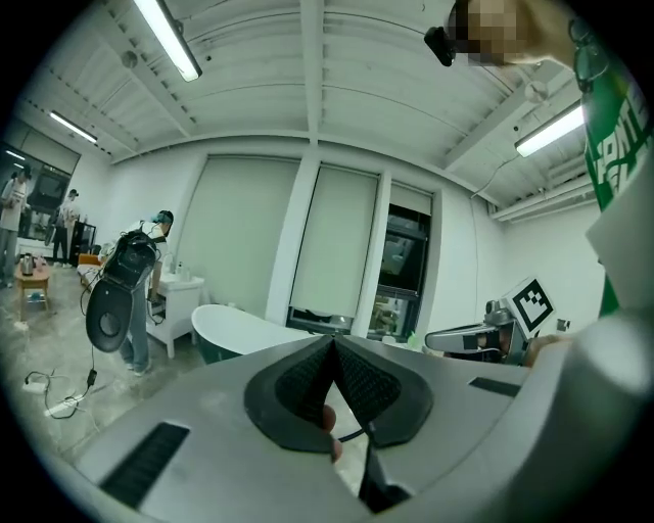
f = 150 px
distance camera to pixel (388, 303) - 193.9 centimeters
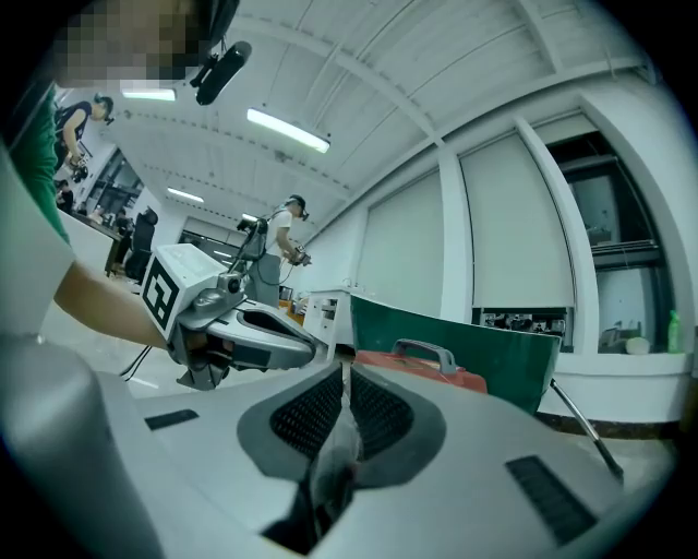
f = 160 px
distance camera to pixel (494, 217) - 110.5 centimeters
